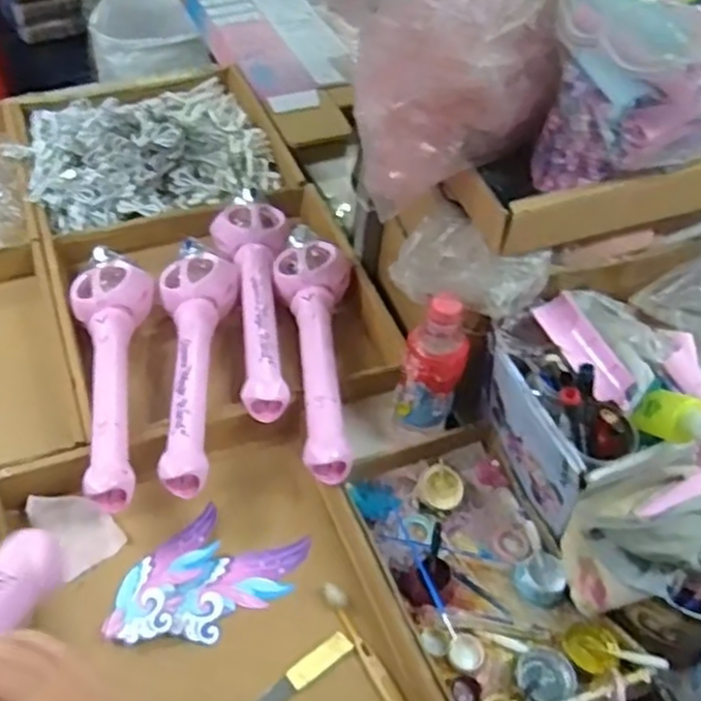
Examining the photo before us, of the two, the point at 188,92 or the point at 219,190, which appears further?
the point at 188,92

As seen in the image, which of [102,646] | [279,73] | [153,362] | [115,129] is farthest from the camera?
[279,73]

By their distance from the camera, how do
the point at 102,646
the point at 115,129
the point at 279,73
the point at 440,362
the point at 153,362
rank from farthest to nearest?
the point at 279,73
the point at 115,129
the point at 153,362
the point at 440,362
the point at 102,646

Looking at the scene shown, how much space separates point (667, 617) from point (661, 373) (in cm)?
21.4

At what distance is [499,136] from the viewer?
0.683 meters

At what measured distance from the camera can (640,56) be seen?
569 millimetres

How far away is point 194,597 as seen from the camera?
0.715 meters

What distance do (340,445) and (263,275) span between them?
275 millimetres

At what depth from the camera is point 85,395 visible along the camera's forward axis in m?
0.804

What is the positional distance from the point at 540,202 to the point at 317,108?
620 mm

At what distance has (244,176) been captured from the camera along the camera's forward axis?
3.574 ft

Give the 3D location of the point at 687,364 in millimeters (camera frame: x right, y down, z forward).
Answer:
(298, 13, 716)

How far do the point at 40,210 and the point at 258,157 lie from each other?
0.330m

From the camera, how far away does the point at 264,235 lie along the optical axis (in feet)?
3.161

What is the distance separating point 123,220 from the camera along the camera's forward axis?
1025 millimetres

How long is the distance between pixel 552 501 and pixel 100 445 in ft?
1.479

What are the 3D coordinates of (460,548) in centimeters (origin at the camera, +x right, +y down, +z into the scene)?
(11.1, 20.5, 78.8)

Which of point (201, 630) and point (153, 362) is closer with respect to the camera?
point (201, 630)

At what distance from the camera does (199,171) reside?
106.7 cm

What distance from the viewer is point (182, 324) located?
2.811 ft

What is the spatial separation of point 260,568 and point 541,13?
560mm

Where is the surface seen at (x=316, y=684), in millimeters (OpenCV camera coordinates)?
(-32, 309, 683)

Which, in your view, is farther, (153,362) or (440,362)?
(153,362)
